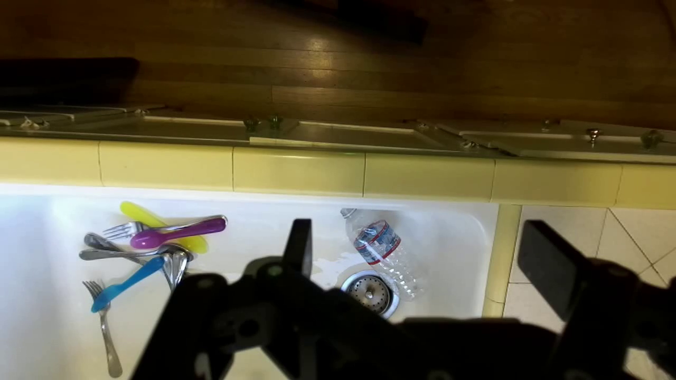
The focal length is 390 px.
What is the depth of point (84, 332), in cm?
70.8
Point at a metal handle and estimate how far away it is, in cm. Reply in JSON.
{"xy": [111, 354], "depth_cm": 72.1}
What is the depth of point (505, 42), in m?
1.290
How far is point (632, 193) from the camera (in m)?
0.483
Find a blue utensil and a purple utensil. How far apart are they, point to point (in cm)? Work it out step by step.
Blue utensil: at (111, 292), depth ≈ 68.9 cm
Purple utensil: at (149, 239), depth ≈ 65.5 cm
Difference in the image plane ≈ 12.9 cm
Depth difference = 68.9 - 65.5 = 3.4 cm
Total distance = √(difference in the image plane² + depth difference²) = √(12.9² + 3.4²) = 13.3 cm
